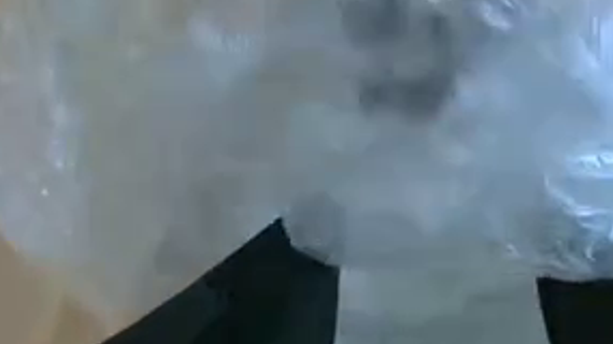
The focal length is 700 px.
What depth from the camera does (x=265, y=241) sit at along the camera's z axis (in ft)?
0.28

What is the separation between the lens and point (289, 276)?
3.02 inches

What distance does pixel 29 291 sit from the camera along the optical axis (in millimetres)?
206

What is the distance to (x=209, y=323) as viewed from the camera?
67mm

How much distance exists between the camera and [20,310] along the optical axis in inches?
8.11

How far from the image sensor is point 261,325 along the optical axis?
2.63 inches

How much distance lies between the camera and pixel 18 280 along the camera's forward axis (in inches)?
8.13

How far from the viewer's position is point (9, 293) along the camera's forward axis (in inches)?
8.11

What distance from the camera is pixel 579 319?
3.38 inches
